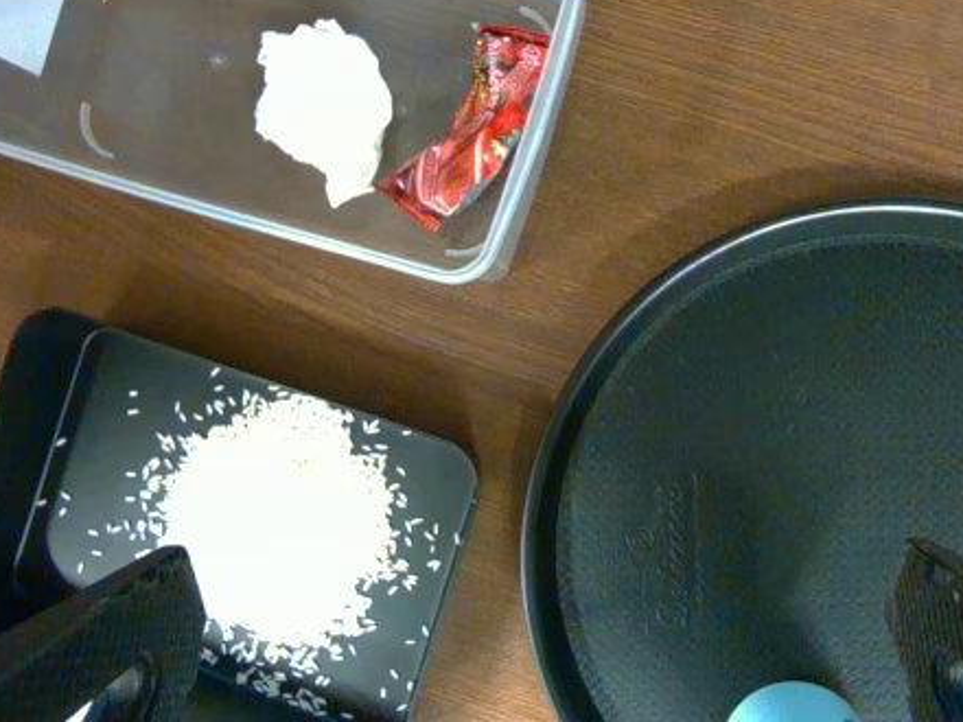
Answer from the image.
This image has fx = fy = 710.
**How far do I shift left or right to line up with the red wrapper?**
It comes to 0.057 m left.

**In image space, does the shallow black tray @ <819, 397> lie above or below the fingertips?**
The shallow black tray @ <819, 397> appears above the fingertips in the shot.

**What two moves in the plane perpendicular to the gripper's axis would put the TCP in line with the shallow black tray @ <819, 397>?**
Go 0.140 m right and 0.123 m down.

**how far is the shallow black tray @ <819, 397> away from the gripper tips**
Something like 0.310 m.

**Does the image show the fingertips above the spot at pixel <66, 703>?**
Yes.

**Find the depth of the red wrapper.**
Approximately 0.375 m.

